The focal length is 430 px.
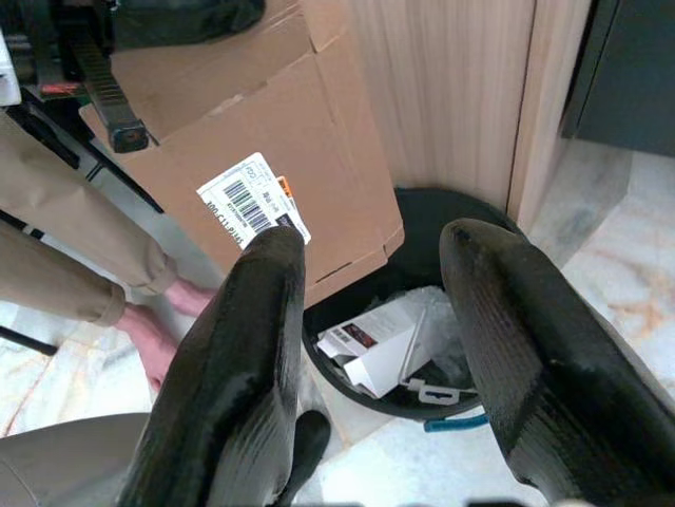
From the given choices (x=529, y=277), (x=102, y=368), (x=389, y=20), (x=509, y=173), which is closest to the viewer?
(x=529, y=277)

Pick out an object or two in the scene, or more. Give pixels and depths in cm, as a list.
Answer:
- barcode label [252, 201]: 29.0 cm
- white box [369, 343]: 58.3 cm

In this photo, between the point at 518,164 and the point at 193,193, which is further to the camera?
the point at 518,164

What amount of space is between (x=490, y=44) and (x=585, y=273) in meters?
0.56

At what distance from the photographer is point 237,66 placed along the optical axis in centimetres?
22.9

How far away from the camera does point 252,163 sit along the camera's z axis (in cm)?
27.2

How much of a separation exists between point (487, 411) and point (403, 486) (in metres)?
0.67

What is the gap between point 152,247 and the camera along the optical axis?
0.80m

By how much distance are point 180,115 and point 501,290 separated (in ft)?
0.70

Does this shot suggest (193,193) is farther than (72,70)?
Yes

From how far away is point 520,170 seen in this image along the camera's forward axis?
44.2cm

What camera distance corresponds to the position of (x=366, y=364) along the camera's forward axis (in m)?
0.55

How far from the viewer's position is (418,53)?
387 mm

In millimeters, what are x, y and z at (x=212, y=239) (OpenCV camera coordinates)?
(-83, -7, 293)

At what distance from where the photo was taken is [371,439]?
703mm

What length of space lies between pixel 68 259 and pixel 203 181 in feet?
2.18

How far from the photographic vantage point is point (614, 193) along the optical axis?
31.60 inches

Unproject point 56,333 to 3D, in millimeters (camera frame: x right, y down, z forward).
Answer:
(-702, 212, 1087)
